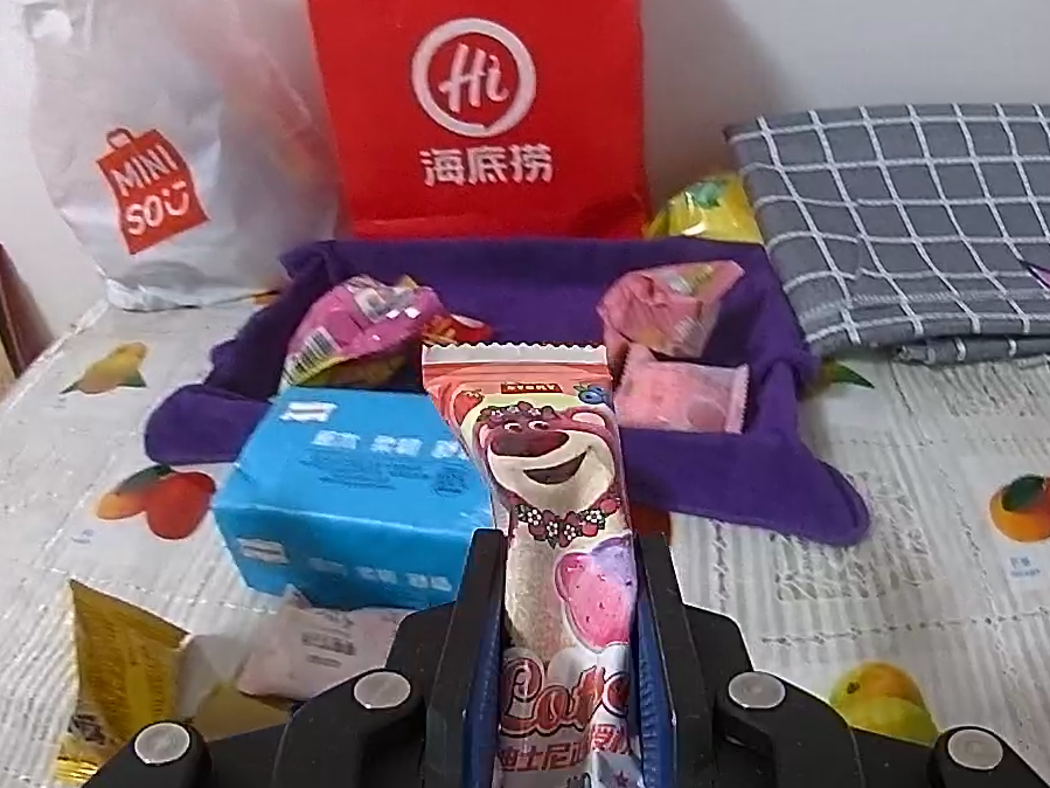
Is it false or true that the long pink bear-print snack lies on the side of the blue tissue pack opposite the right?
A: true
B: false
B: false
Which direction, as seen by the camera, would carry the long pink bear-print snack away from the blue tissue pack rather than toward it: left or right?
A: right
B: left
A: right
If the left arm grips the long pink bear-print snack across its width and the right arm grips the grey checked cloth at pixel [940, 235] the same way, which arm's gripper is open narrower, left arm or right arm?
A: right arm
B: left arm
B: left arm
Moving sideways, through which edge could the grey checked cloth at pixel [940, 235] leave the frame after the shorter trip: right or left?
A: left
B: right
B: right
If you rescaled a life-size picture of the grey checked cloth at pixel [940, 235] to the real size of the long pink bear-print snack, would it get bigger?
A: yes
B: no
B: no
